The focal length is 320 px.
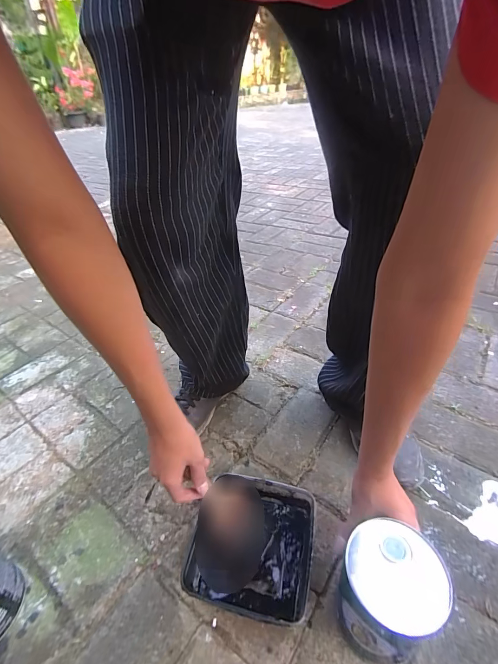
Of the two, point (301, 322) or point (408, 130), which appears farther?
point (301, 322)

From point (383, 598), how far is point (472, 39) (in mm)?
432

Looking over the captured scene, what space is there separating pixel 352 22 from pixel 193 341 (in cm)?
38.7

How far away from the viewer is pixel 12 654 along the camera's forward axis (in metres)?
0.390

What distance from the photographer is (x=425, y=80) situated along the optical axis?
264 mm

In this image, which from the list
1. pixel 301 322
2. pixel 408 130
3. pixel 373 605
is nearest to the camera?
pixel 408 130

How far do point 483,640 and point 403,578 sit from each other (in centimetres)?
16.8

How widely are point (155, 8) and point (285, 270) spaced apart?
0.936 metres

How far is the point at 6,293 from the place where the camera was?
4.006ft

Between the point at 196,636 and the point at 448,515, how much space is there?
15.53 inches

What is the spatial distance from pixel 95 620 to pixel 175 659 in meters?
0.116

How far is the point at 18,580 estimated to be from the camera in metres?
0.431

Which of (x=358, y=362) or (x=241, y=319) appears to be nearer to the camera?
(x=358, y=362)

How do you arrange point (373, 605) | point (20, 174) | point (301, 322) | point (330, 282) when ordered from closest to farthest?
point (20, 174), point (373, 605), point (301, 322), point (330, 282)

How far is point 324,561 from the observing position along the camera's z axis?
1.489 ft

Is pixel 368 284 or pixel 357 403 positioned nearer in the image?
pixel 368 284

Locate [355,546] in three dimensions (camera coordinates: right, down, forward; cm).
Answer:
(11.5, 23.4, 34.8)

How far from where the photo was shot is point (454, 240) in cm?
20.6

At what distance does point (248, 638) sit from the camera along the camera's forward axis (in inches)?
15.47

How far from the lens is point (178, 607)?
1.382ft

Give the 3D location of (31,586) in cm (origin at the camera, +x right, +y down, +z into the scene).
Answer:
(-30.3, 35.4, 44.5)

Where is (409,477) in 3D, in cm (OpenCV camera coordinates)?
(26.3, 23.8, 52.1)

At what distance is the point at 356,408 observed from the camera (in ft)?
1.678
